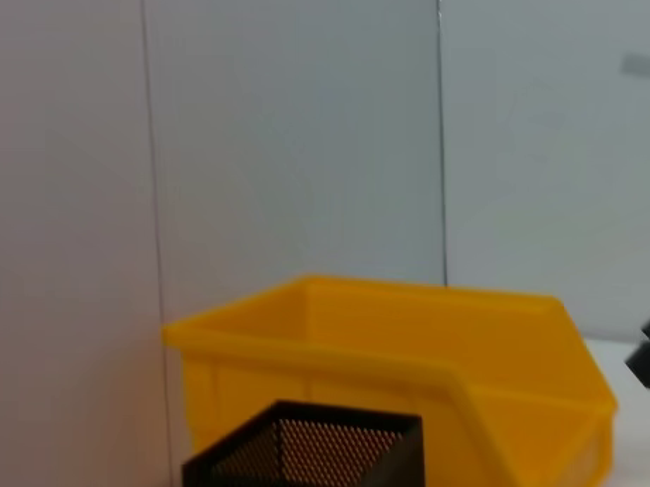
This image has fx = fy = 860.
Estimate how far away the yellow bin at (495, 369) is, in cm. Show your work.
Real span ≈ 24.0 cm
Opposite edges: (185, 376), (614, 413)
Span in the image = √((614 - 185)² + (413 - 376)²) = 431 px
Depth = focal length · real span / span in the image = 860 · 24.0 / 431 = 47.9 cm
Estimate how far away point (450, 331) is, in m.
0.54
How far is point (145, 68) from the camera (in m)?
0.53
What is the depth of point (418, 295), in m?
0.55
